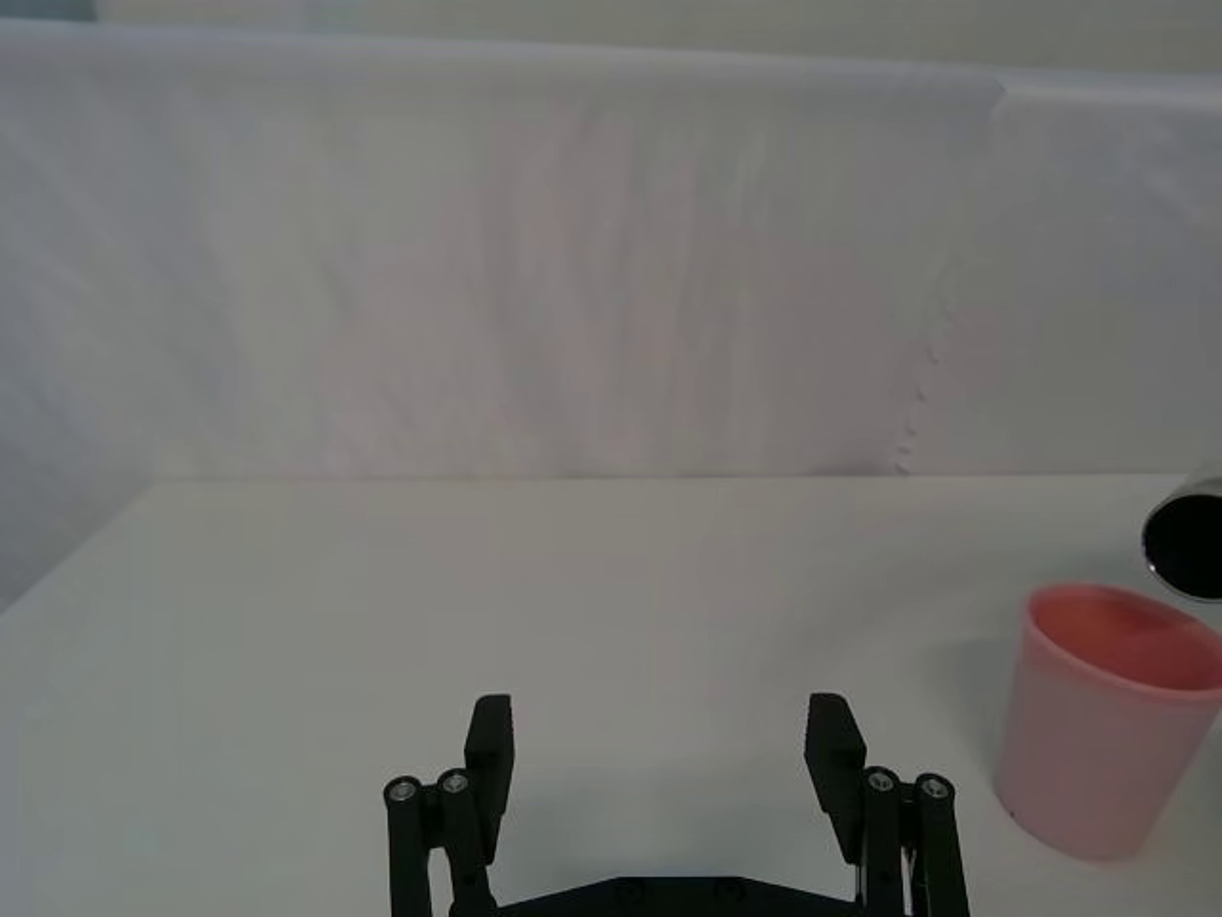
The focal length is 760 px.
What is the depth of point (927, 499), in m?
0.599
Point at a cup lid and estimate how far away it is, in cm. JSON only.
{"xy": [1110, 717], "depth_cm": 27.1}
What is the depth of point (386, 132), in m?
0.483
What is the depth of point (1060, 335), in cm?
59.1
